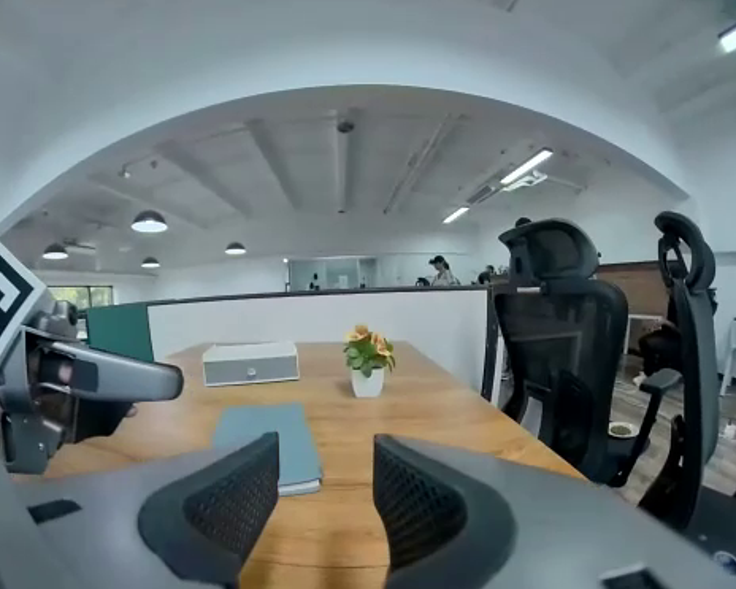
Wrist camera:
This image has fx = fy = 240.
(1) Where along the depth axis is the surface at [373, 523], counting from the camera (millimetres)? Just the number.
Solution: 183
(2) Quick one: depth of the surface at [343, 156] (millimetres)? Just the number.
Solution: 4106
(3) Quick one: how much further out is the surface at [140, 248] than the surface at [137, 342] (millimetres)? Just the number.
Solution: 3303
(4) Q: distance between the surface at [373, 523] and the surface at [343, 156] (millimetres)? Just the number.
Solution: 4807
